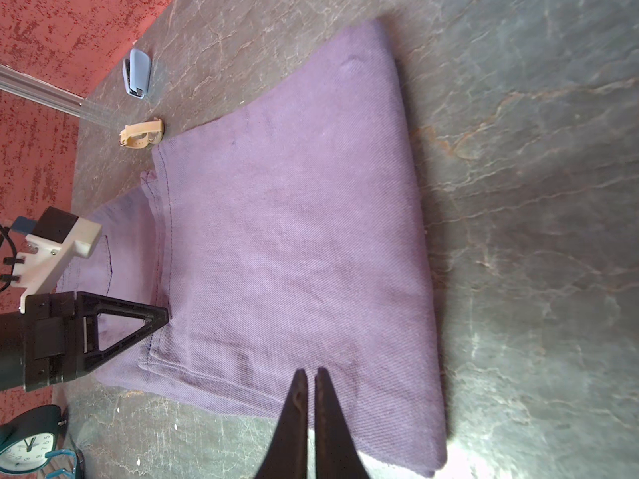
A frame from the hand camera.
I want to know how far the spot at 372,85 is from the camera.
approx. 16.5 cm

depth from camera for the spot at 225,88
approx. 28.6 cm

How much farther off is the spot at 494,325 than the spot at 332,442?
approx. 7.7 cm

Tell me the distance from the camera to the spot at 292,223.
approx. 19.0 cm

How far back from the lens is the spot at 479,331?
approx. 14.5 cm

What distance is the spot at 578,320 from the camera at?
approx. 12.6 cm

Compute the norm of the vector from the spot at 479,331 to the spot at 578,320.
approx. 3.9 cm

